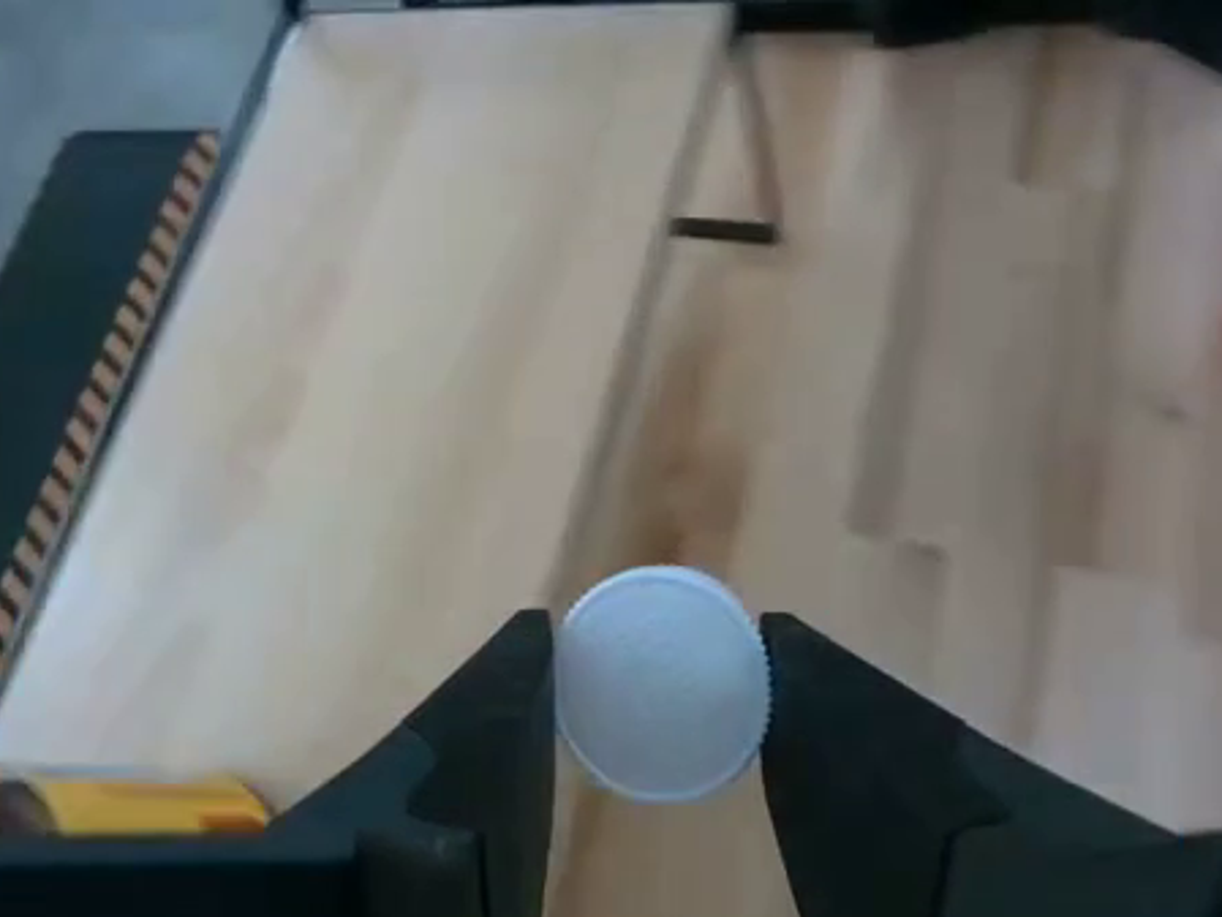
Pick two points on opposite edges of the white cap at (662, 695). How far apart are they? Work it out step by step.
True size: about 2.6 cm
Opposite edges: (662, 567), (662, 801)
Size in pixels = 801 - 567 = 234 px
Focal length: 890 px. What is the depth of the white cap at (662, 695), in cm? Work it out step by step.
Depth = focal length * true size / size in pixels = 890 * 2.6 / 234 = 9.9 cm
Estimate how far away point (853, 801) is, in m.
0.08
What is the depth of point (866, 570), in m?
0.38
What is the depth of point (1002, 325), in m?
0.40
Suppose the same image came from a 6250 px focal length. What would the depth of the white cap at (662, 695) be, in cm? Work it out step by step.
Depth = focal length * true size / size in pixels = 6250 * 2.6 / 234 = 69.4 cm
